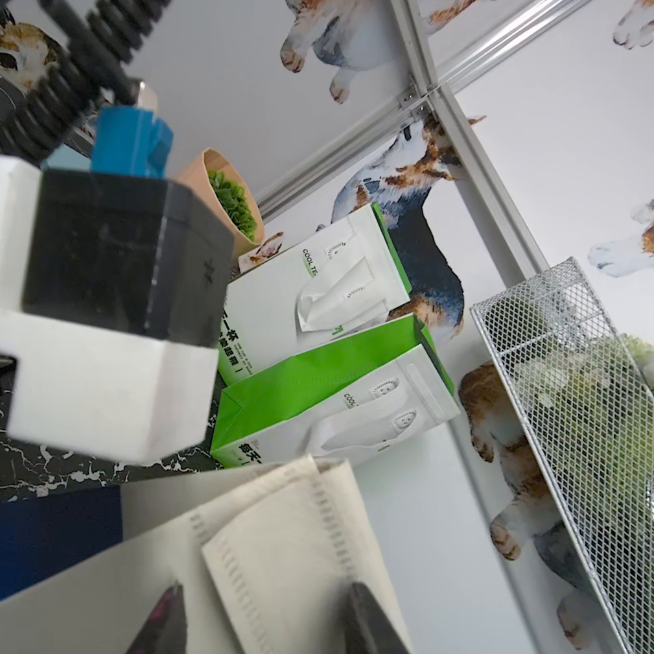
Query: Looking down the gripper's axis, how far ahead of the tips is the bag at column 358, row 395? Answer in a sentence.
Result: The approach-axis offset between the TCP and the bag at column 358, row 395 is 32.3 centimetres.
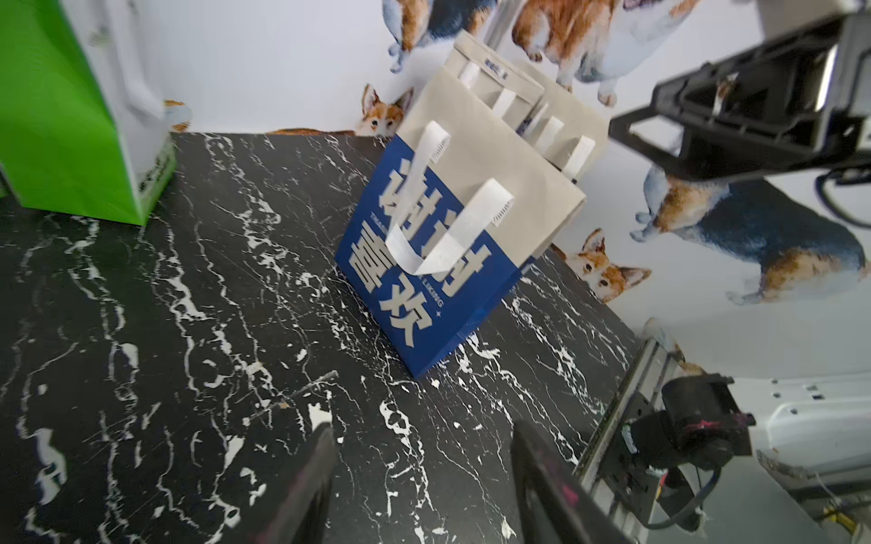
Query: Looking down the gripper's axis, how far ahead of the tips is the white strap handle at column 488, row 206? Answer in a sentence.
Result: The approach-axis offset between the TCP and the white strap handle at column 488, row 206 is 20.6 centimetres.
